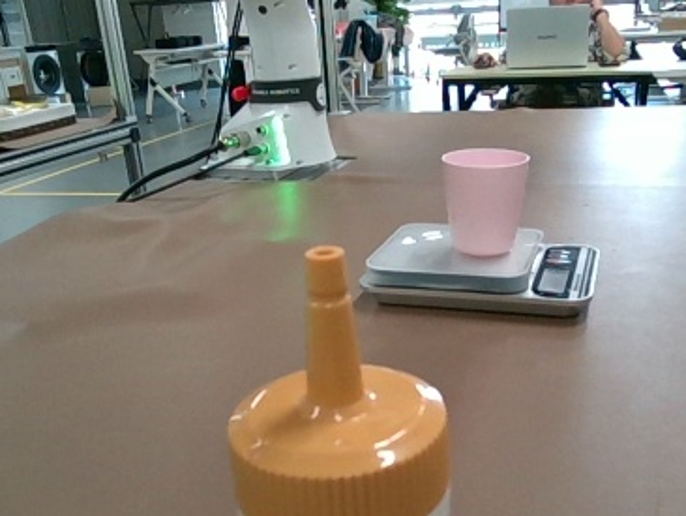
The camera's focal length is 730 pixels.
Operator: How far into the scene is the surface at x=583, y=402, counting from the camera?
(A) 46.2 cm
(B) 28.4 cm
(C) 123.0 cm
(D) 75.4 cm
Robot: (A)
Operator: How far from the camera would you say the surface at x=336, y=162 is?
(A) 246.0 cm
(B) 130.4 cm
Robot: (B)
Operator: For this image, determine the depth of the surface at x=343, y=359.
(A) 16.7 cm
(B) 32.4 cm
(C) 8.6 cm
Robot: (A)
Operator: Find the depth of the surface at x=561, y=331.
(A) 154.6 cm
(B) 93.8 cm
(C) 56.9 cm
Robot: (C)
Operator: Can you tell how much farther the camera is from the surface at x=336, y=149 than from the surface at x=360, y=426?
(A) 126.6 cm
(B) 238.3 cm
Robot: (A)
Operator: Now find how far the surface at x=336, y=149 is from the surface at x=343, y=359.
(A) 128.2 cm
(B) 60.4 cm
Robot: (A)
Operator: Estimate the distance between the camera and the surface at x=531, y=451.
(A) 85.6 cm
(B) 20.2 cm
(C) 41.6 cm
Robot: (C)
